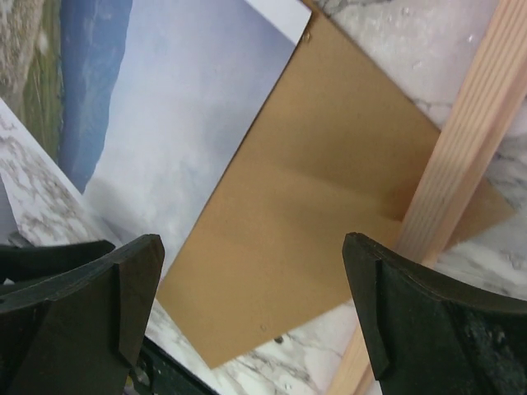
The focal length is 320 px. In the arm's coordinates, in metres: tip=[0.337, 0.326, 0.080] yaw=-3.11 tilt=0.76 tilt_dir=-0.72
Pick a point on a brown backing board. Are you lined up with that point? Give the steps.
Brown backing board: pixel (328, 164)
Going straight down, the gripper lands at: (308, 203)
Gap right in the picture ≈ 0.012 m
Gap up in the picture ≈ 0.025 m
Picture right, in the arm's axes = (cos(yaw), sin(yaw)) = (cos(-3.11), sin(-3.11)) = (-1.000, -0.032)
Picture up, in the arm's axes = (-sin(yaw), cos(yaw)) = (0.032, -1.000)
Move = gap right · picture right + gap up · picture up = 0.012 · (-1.000, -0.032) + 0.025 · (0.032, -1.000) = (-0.011, -0.025) m
Goal = tip + move = (0.337, 0.326) + (-0.011, -0.025) = (0.326, 0.301) m
Distance to move = √((-0.011)² + (-0.025)²) = 0.027 m
Lined up (within 0.02 m)? 0.027 ≥ 0.02, so no
